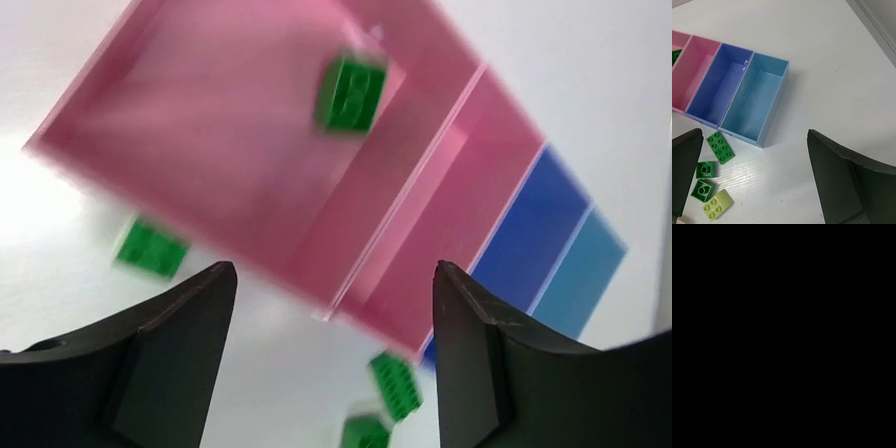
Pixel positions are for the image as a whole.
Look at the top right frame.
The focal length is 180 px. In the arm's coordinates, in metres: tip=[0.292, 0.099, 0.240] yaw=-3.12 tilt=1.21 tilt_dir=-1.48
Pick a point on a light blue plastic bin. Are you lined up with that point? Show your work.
Light blue plastic bin: at (754, 93)
Spot straight below the gripper: (778, 157)
Gap right in the picture ~ -0.049 m
Gap up in the picture ~ 0.138 m
Picture right, in the arm's axes = (cos(yaw), sin(yaw)) = (cos(-3.12), sin(-3.12)) = (-1.000, -0.022)
Picture up, in the arm's axes = (-sin(yaw), cos(yaw)) = (0.022, -1.000)
Move = gap right * picture right + gap up * picture up = -0.049 * (-1.000, -0.022) + 0.138 * (0.022, -1.000) = (0.052, -0.137) m
Target = tip + move = (0.292, 0.099) + (0.052, -0.137) = (0.344, -0.038) m
Distance to move = sqrt(0.052**2 + (-0.137)**2) = 0.147 m
Lined up (within 0.02 m)? 0.147 >= 0.02, so no
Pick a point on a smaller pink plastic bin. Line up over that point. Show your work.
Smaller pink plastic bin: at (687, 70)
Spot straight below the gripper: (778, 157)
Gap right in the picture ~ -0.197 m
Gap up in the picture ~ 0.188 m
Picture right, in the arm's axes = (cos(yaw), sin(yaw)) = (cos(-3.12), sin(-3.12)) = (-1.000, -0.022)
Picture up, in the arm's axes = (-sin(yaw), cos(yaw)) = (0.022, -1.000)
Move = gap right * picture right + gap up * picture up = -0.197 * (-1.000, -0.022) + 0.188 * (0.022, -1.000) = (0.201, -0.184) m
Target = tip + move = (0.292, 0.099) + (0.201, -0.184) = (0.493, -0.085) m
Distance to move = sqrt(0.201**2 + (-0.184)**2) = 0.273 m
Lined up before moving (within 0.02 m)? 0.273 >= 0.02, so no
